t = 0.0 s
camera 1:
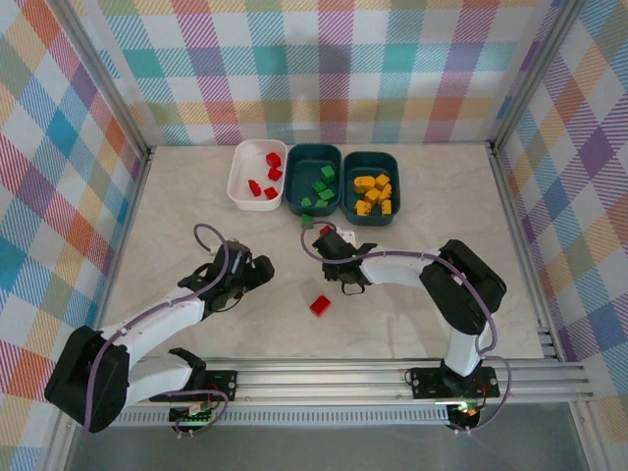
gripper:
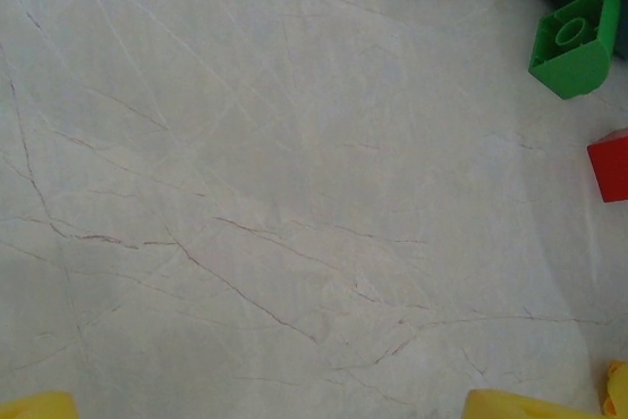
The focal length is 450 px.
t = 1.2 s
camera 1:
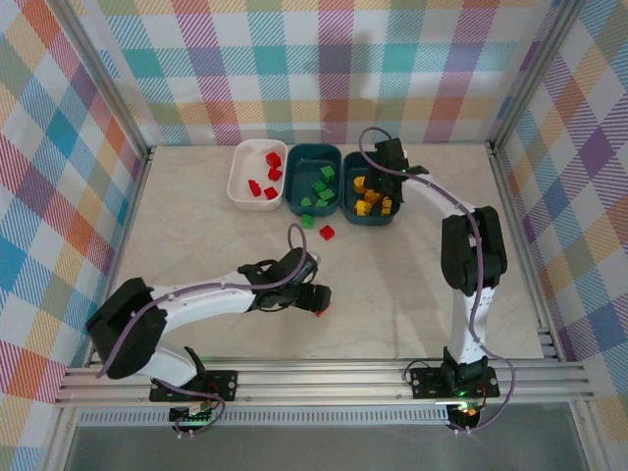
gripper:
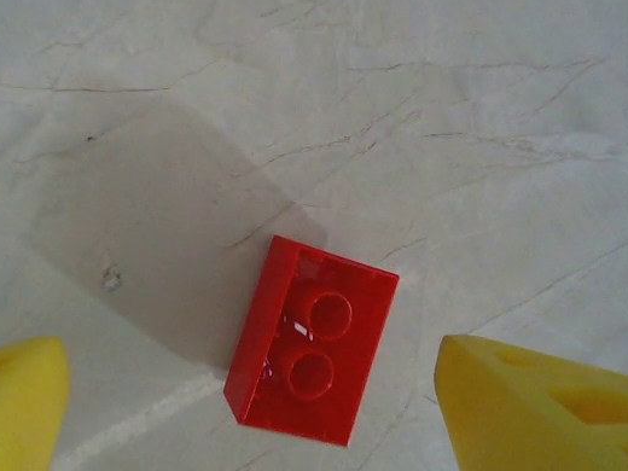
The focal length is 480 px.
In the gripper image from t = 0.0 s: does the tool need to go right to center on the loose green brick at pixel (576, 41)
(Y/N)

Y.

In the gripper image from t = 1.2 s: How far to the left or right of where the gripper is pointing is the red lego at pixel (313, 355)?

Right by 1.7 centimetres.

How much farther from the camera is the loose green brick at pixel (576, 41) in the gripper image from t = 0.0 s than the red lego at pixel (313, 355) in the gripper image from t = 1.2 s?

7.4 centimetres.

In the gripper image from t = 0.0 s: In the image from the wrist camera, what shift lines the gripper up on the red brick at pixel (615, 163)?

Right by 17.5 centimetres, up by 1.3 centimetres.

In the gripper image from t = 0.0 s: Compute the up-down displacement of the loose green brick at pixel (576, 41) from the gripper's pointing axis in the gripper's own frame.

Up by 6.8 centimetres.

